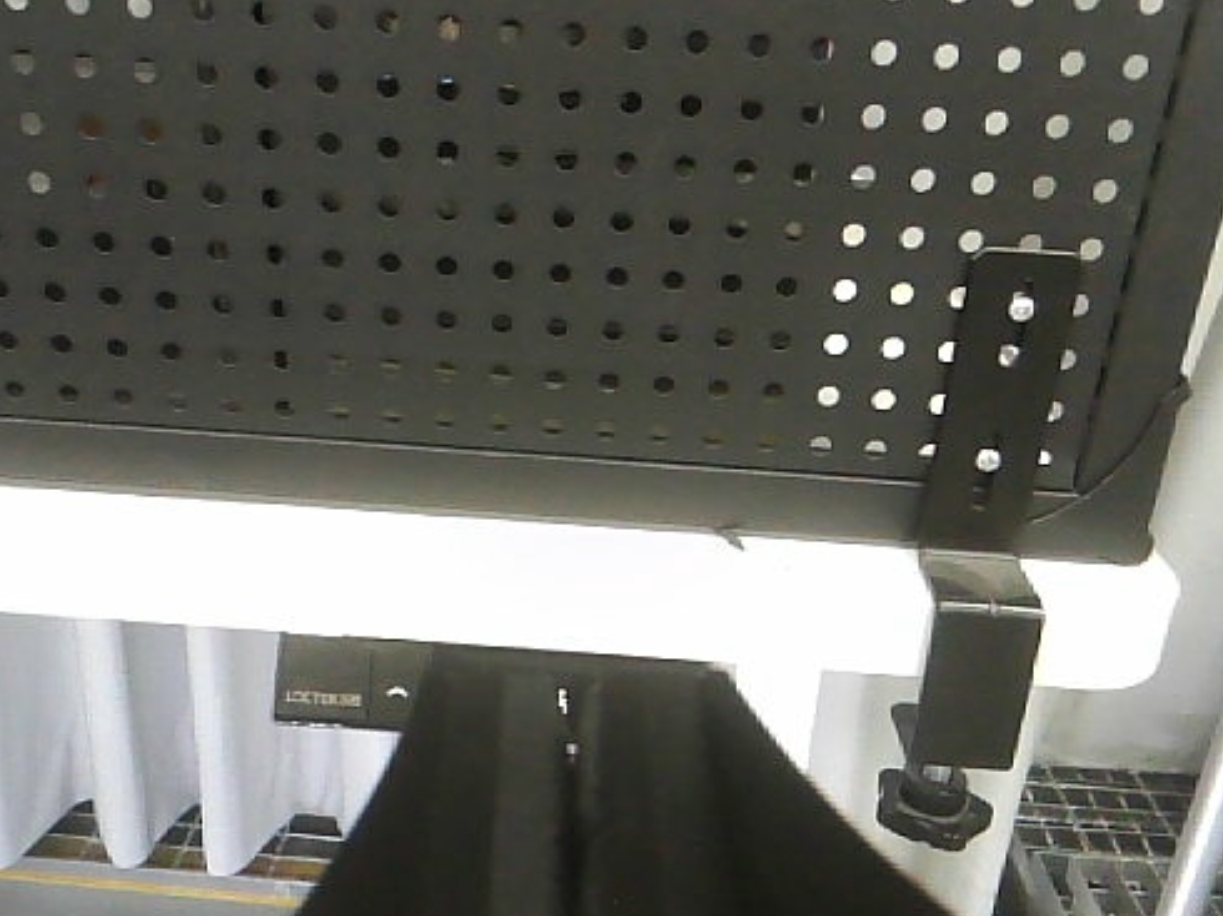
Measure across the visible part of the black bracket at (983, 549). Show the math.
Actual size ≈ 18.1 cm
Edges: (939, 846), (1029, 251)
Apparent size = sqrt((1029 - 939)^2 + (846 - 251)^2) = 602 px
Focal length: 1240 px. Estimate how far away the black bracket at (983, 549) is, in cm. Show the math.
Distance from the camera = focal length * actual size / apparent size = 1240 * 18.1 / 602 = 37.3 cm
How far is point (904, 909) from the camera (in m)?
0.077
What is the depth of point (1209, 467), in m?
1.229
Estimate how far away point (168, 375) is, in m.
0.367
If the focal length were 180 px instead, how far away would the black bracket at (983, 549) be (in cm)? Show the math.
Distance from the camera = focal length * actual size / apparent size = 180 * 18.1 / 602 = 5.4 cm
